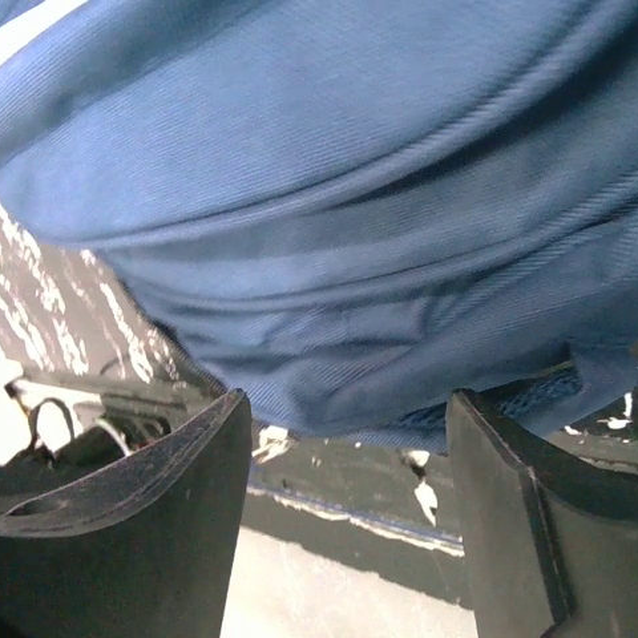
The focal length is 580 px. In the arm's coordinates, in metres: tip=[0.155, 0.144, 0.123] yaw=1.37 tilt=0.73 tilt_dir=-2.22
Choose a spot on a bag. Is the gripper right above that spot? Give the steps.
Bag: pixel (554, 213)
Going straight down, the gripper lands at: (368, 361)
Error right in the image ≈ 0.037 m
Error up in the image ≈ 0.048 m
Image right, in the arm's axes = (cos(yaw), sin(yaw)) = (cos(1.37), sin(1.37)) = (0.199, 0.980)
Image up, in the arm's axes = (-sin(yaw), cos(yaw)) = (-0.980, 0.199)
Move = error right × image right + error up × image up = 0.037 × (0.199, 0.980) + 0.048 × (-0.980, 0.199) = (-0.040, 0.046) m
New position = tip + move = (0.155, 0.144) + (-0.040, 0.046) = (0.115, 0.190) m
Length of the move = √((-0.040)² + 0.046²) = 0.061 m
Lined up (within 0.02 m)? 0.061 ≥ 0.02, so no
